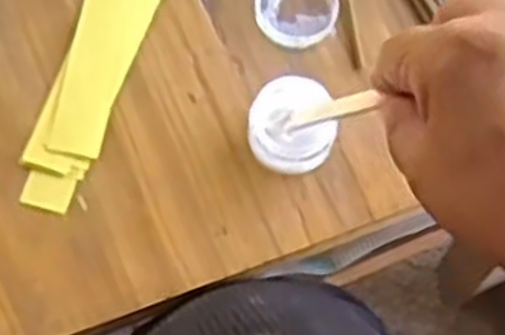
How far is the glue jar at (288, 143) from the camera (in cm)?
40.3
